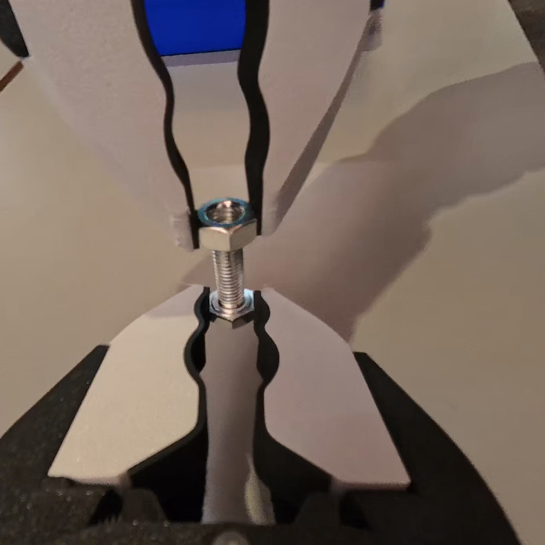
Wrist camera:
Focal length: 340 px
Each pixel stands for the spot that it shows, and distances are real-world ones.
spatial distance the point at (525, 175) to the point at (320, 346) - 0.256 m
distance the point at (51, 166) to the point at (282, 487) - 0.366 m
camera depth of the point at (525, 175) - 0.275 m
depth of the point at (402, 478) - 0.062 m
the point at (282, 487) z distance from camera - 0.068 m
